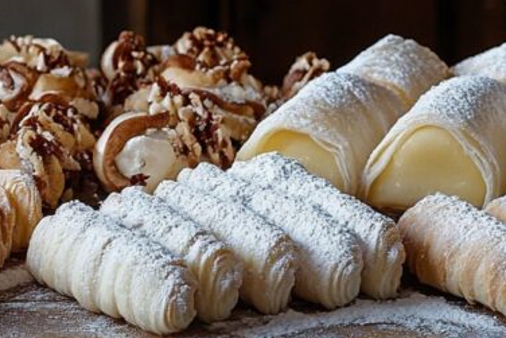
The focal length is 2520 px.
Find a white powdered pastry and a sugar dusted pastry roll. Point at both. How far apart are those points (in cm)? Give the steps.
White powdered pastry: at (304, 233), depth ≈ 128.2 cm
Sugar dusted pastry roll: at (486, 260), depth ≈ 125.9 cm
Offset in the image plane ≈ 9.0 cm
Depth offset = 128.2 − 125.9 = 2.3 cm
Total distance = √(offset in the image plane² + depth offset²) = √(9.0² + 2.3²) = 9.3 cm
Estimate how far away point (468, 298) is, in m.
1.272
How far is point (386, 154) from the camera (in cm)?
139.1
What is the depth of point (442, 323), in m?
1.257
